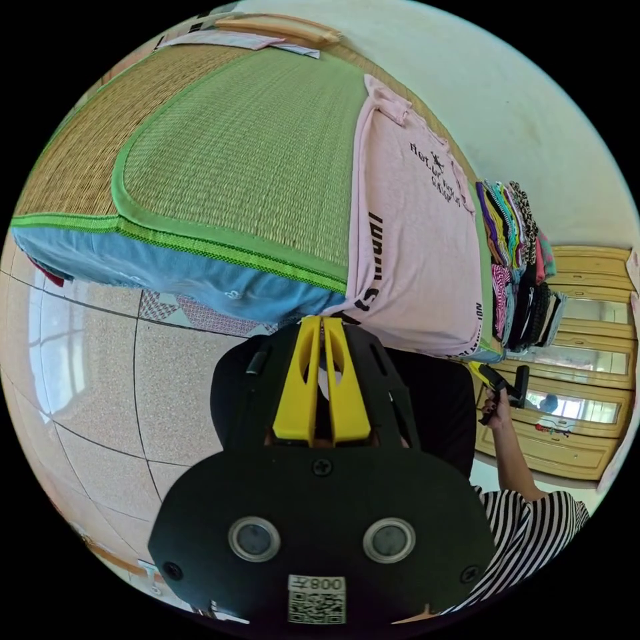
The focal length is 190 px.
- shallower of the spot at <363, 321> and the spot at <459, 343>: The spot at <363, 321>.
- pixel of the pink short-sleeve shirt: <413, 267>
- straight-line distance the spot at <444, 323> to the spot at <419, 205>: 29 centimeters.
